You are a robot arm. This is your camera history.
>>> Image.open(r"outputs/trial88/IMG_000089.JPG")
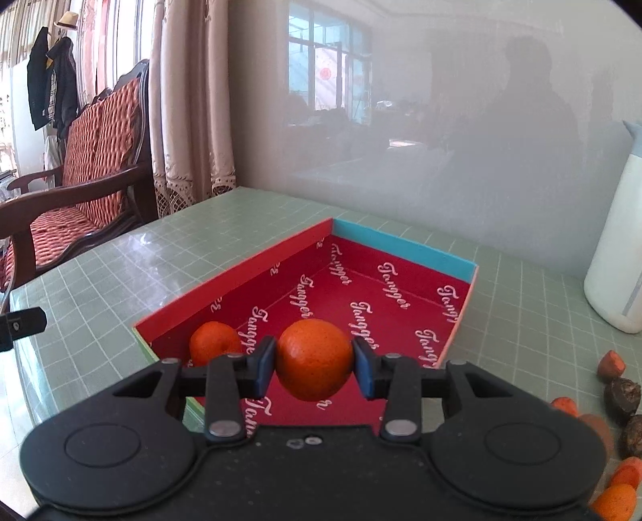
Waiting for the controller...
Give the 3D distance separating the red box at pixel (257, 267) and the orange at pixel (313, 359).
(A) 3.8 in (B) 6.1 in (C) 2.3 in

(B)

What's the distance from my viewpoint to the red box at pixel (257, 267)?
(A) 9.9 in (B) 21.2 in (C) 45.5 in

(A)

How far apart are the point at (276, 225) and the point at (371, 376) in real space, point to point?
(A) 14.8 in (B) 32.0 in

(A)

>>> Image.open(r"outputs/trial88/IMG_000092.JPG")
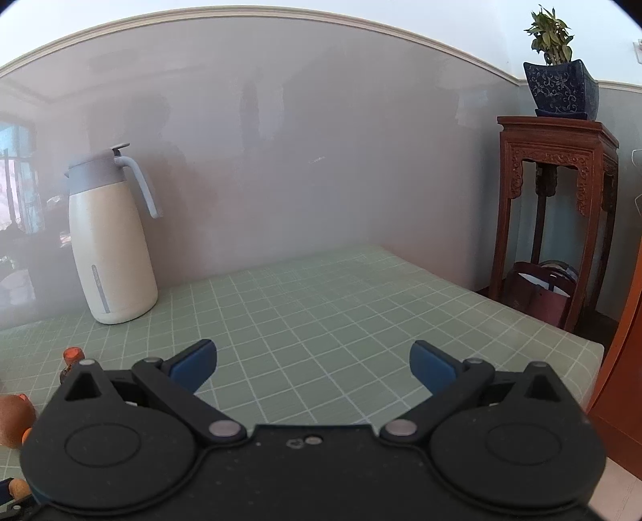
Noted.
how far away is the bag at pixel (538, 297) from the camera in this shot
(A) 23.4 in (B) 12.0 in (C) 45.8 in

(A)

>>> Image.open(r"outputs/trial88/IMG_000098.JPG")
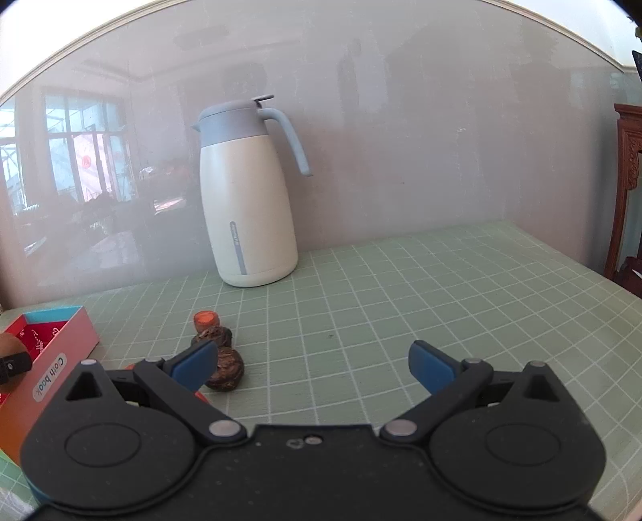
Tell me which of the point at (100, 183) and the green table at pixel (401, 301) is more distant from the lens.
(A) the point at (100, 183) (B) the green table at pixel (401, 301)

(A)

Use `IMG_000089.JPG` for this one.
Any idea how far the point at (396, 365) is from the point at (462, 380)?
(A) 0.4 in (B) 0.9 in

(B)

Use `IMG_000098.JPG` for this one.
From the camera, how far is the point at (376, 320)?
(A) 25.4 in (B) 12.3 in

(B)

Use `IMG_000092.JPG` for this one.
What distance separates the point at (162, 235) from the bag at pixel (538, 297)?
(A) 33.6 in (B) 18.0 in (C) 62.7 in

(A)

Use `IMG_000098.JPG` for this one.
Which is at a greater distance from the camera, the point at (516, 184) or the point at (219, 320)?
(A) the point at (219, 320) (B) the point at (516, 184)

(B)

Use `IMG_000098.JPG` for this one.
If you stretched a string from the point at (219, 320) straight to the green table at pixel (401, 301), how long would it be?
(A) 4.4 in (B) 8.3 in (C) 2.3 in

(B)

